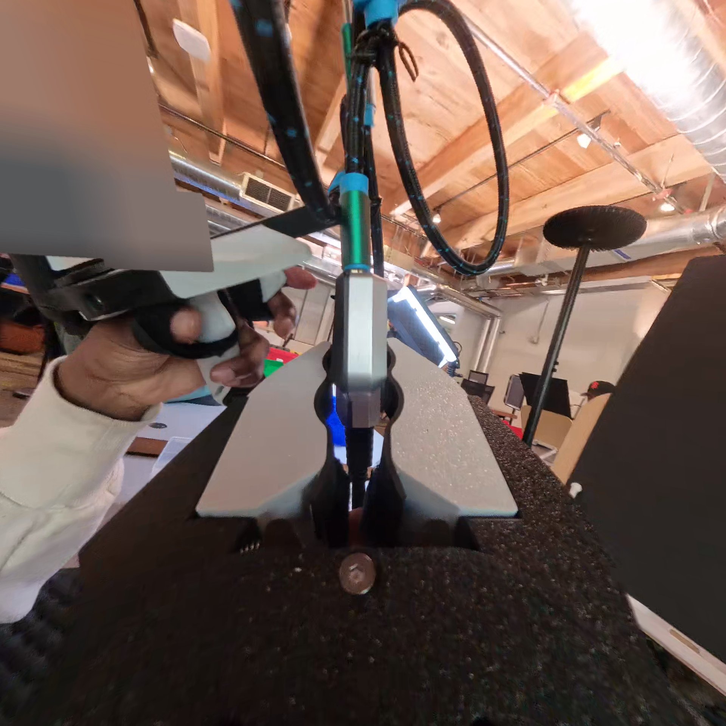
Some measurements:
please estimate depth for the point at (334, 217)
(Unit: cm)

about 10.8 cm

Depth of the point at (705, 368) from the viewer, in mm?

about 354 mm

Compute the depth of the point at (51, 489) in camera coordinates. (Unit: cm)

about 18.1 cm

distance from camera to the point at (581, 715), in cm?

about 3.7 cm

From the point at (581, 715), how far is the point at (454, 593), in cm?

about 1.8 cm

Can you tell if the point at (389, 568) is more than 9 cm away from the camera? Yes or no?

no

